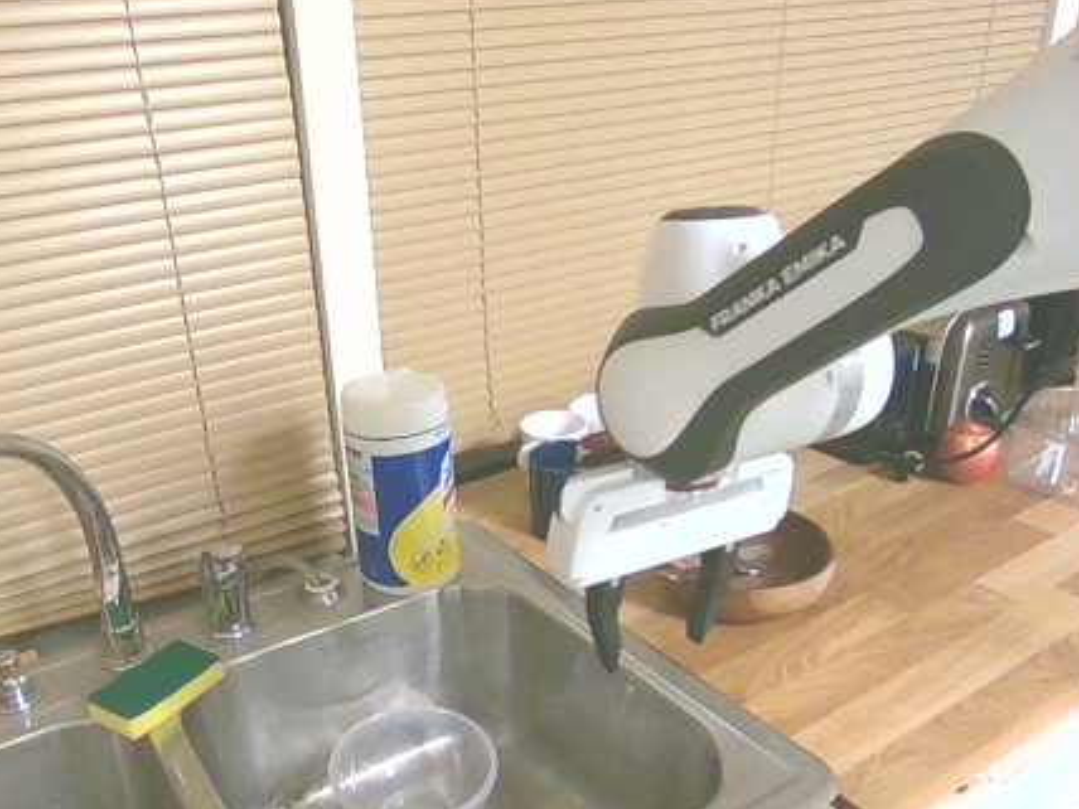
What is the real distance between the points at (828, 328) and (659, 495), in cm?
26.3
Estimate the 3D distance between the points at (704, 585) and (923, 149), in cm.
43.3
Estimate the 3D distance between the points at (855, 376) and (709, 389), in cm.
11.0
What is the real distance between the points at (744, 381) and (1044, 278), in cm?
13.3
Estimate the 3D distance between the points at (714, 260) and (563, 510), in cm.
19.2
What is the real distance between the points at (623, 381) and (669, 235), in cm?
13.3
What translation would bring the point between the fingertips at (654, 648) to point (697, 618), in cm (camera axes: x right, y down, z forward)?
3.6, -2.3, 0.8
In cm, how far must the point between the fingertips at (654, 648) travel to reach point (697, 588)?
5.9
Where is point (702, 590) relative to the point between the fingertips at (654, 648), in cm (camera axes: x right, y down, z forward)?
3.7, -4.7, -0.4
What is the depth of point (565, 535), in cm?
69.1
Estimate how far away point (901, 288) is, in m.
0.424
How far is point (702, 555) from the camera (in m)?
0.781
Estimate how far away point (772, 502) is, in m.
0.756
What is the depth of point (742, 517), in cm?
74.8
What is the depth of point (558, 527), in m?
0.698
